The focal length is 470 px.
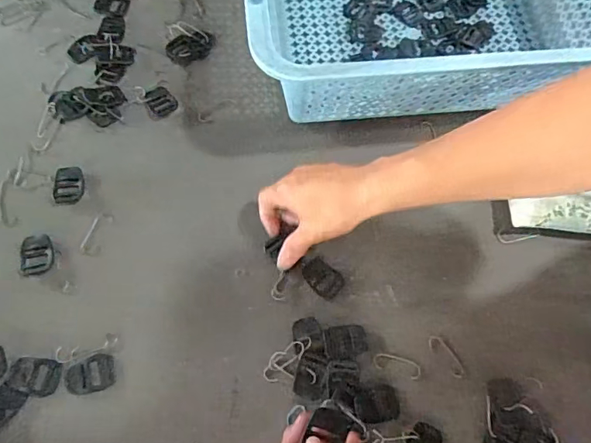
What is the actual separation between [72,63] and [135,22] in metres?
0.086

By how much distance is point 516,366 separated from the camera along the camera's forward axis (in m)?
0.418

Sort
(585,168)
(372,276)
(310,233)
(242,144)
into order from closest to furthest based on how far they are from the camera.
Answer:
(585,168), (310,233), (372,276), (242,144)

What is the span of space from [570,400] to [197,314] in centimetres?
33.8

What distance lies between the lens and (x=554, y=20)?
549mm

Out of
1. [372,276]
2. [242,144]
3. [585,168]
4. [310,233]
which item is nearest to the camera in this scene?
[585,168]

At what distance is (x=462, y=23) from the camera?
0.568 m

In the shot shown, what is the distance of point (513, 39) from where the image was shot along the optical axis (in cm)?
56.6

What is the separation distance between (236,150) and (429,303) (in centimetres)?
24.6

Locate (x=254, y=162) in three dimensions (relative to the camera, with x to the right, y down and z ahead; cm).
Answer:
(-4.3, -6.2, 48.7)

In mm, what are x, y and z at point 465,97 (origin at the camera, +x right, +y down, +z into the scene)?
(176, -128, 483)

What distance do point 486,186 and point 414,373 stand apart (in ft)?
0.599

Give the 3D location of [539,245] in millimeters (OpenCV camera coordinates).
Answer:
(241, 24, 461)

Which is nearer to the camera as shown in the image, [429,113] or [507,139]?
[507,139]

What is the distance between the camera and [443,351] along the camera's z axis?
1.379ft

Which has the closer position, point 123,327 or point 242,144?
point 123,327

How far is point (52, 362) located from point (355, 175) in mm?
303

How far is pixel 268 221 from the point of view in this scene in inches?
17.35

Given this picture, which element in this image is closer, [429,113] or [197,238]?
[197,238]

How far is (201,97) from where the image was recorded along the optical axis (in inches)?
20.05

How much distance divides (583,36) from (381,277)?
35.1 centimetres

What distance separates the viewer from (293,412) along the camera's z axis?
1.289ft

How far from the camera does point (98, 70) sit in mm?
508
